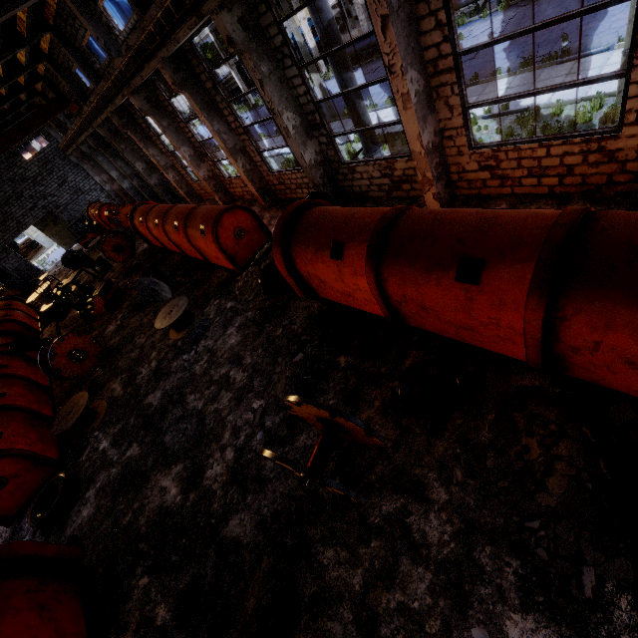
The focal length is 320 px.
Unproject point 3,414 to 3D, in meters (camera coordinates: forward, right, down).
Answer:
(11.09, -10.97, 3.31)

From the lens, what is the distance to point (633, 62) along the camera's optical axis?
5195 millimetres

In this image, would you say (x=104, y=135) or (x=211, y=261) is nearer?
(x=211, y=261)

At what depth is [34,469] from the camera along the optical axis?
395 inches

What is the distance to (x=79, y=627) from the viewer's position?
637 centimetres

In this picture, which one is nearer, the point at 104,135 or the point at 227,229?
the point at 227,229

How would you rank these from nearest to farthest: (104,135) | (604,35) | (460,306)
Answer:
(460,306), (604,35), (104,135)

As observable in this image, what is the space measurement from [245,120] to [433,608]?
137ft

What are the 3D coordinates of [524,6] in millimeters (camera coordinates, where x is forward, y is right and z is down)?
(16922, 10920, -16578)

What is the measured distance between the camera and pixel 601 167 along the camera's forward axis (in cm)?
659

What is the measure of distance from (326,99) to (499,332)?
27.4 feet

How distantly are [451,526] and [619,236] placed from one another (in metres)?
4.53

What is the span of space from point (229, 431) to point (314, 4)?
11.4 meters

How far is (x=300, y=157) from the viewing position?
429 inches

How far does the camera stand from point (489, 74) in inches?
553

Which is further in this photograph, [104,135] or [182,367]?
[104,135]

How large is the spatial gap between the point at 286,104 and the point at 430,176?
5.15m

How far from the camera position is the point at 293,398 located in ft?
16.9

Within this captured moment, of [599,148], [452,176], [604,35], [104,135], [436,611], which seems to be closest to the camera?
[436,611]

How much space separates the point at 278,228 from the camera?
28.0 feet

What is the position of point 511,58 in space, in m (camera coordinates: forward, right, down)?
(13.98, 8.46, -11.43)

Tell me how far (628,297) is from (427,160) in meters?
5.73

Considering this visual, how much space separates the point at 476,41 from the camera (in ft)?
56.4
